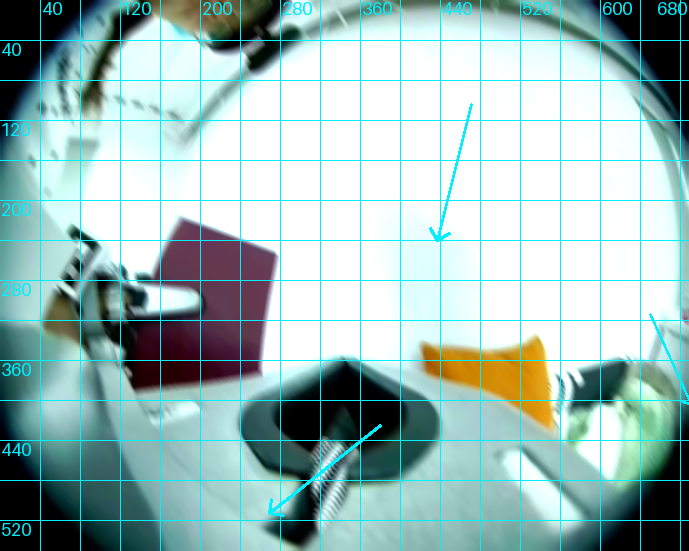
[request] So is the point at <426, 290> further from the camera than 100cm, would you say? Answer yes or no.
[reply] no
